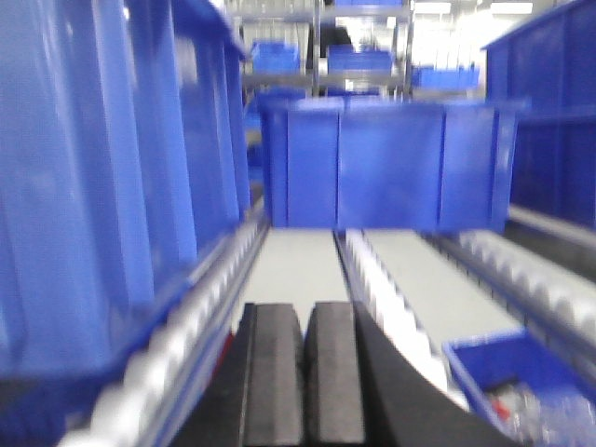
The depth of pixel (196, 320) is 32.6 centimetres.
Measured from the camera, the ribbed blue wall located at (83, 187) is 20.3 centimetres away.
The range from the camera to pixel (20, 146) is 19.4 centimetres.
